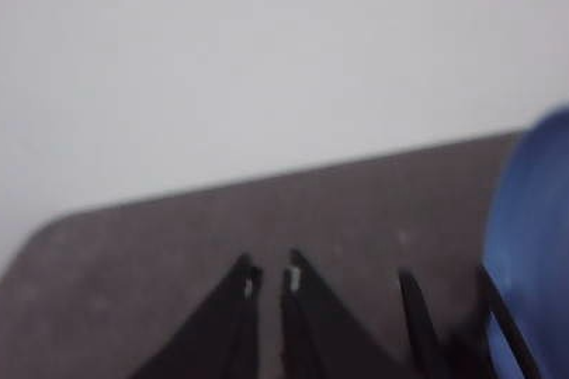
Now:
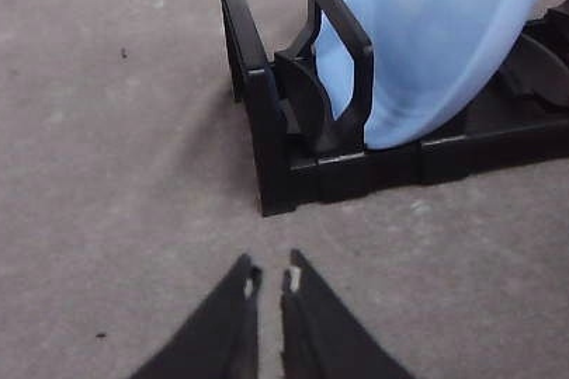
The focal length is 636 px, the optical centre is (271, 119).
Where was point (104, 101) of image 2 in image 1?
hidden
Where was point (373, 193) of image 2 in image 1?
out of view
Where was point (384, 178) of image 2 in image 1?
out of view
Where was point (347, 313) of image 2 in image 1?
on the gripper
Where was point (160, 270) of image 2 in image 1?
out of view
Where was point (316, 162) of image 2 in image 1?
out of view
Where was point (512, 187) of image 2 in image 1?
out of view
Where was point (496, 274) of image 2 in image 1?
out of view
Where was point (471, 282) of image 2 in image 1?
out of view
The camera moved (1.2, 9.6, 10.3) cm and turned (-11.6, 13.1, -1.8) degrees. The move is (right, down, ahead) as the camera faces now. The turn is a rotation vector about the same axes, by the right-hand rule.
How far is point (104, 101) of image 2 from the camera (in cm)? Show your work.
In image 1: hidden, so can't triangulate
Depth by eye ≈ 40.4 cm
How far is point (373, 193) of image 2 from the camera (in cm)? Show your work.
In image 1: out of view, so can't triangulate
Depth by eye ≈ 31.1 cm
